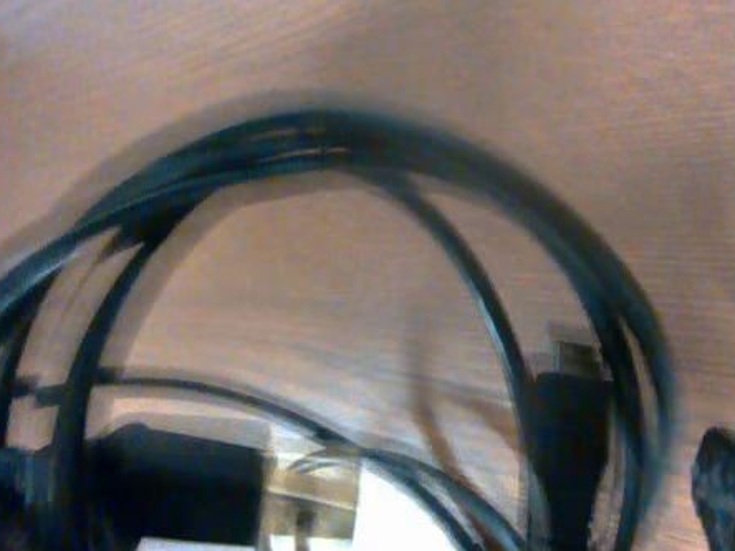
<question>Work out how far the point at x=406, y=76 is from the camera's viewpoint.
a) 129 millimeters
b) 204 millimeters
c) 82 millimeters</question>
<answer>b</answer>
<question>camera distance: the point at x=379, y=424 less than the point at x=273, y=344?
a) Yes
b) No</question>
<answer>a</answer>
<question>Which has the larger depth value, the point at x=10, y=220 or the point at x=411, y=459?
a) the point at x=10, y=220
b) the point at x=411, y=459</question>
<answer>a</answer>
<question>Guess how far the point at x=522, y=7 is from the lens.
a) 365 millimeters
b) 767 millimeters
c) 174 millimeters</question>
<answer>c</answer>
<question>The point at x=500, y=424 — depth?
a) 252 millimeters
b) 110 millimeters
c) 73 millimeters
d) 167 millimeters</question>
<answer>d</answer>
<question>Estimate the true distance between the point at x=522, y=7 and the point at x=500, y=424.
a) 138 millimeters
b) 71 millimeters</question>
<answer>a</answer>
